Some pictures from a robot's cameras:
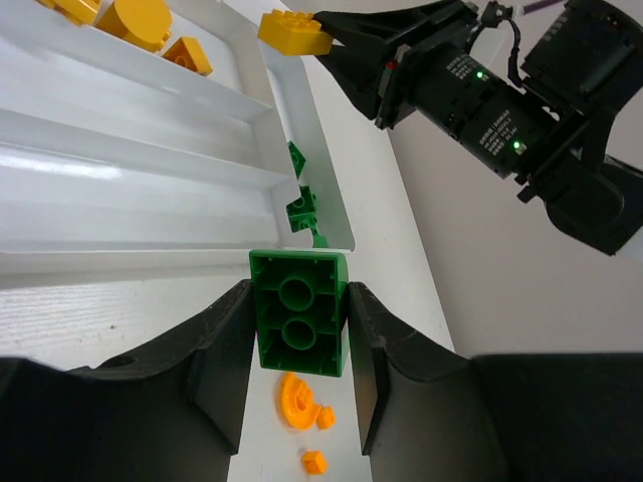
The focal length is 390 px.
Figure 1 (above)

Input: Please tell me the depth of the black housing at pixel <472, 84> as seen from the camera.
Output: Approximately 0.298 meters
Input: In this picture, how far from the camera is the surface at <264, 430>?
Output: Approximately 0.312 meters
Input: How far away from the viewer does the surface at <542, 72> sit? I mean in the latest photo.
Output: Approximately 0.268 meters
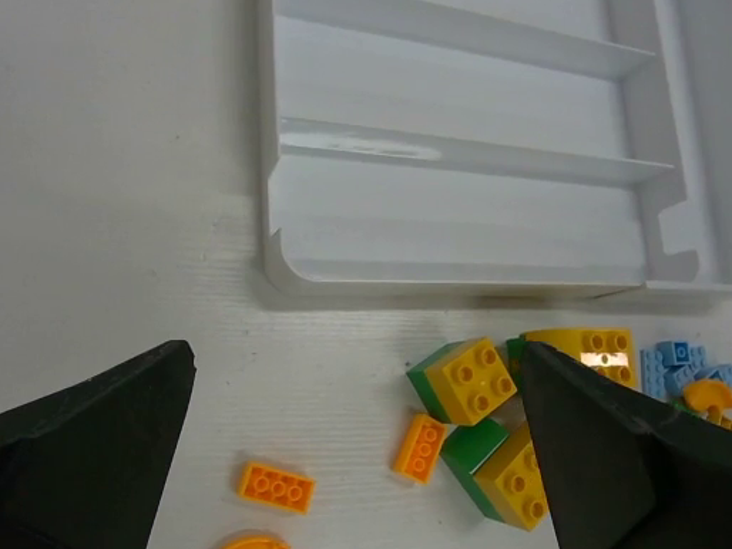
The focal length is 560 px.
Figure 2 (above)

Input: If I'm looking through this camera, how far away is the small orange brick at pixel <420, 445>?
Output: Approximately 0.275 meters
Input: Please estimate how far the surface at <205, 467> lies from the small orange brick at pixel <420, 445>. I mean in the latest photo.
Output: Approximately 0.103 meters
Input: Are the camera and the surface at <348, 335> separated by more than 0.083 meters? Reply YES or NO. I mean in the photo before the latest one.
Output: YES
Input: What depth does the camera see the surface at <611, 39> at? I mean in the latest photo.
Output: Approximately 0.402 meters
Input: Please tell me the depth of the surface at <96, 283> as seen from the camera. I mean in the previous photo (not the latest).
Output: Approximately 0.242 meters
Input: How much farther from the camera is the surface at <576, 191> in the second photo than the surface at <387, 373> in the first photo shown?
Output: 0.288 meters
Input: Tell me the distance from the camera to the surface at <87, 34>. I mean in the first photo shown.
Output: Approximately 0.263 meters
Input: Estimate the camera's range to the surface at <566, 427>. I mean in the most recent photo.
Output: Approximately 0.117 meters
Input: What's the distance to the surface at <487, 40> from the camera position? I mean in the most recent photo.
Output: Approximately 0.341 meters
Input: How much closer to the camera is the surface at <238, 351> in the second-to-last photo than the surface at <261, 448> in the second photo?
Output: 0.149 meters
